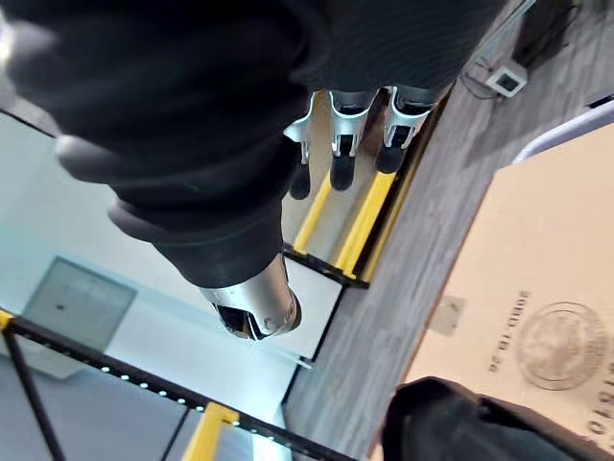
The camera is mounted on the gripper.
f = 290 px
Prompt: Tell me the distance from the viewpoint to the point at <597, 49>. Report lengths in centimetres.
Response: About 94.4 centimetres from the camera.

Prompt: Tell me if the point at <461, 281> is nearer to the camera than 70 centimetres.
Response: yes

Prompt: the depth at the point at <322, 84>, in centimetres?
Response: Close to 7.5 centimetres.

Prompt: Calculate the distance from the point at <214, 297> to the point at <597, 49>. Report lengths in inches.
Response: Around 58.4 inches, point to point.

